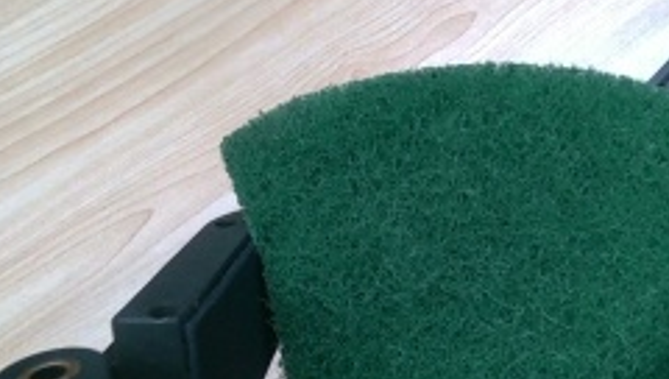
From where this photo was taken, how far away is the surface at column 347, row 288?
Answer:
Depth: 7.2 cm.
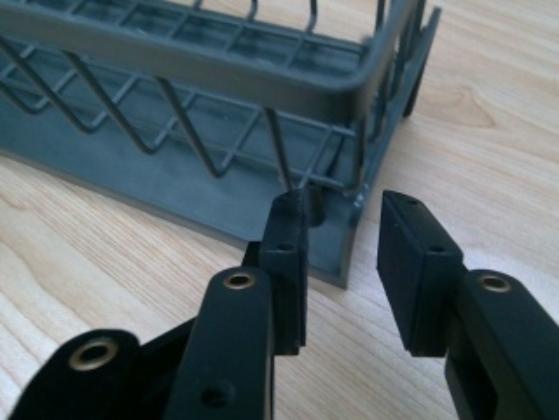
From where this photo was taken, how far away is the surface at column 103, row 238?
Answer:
Depth: 17.4 cm.
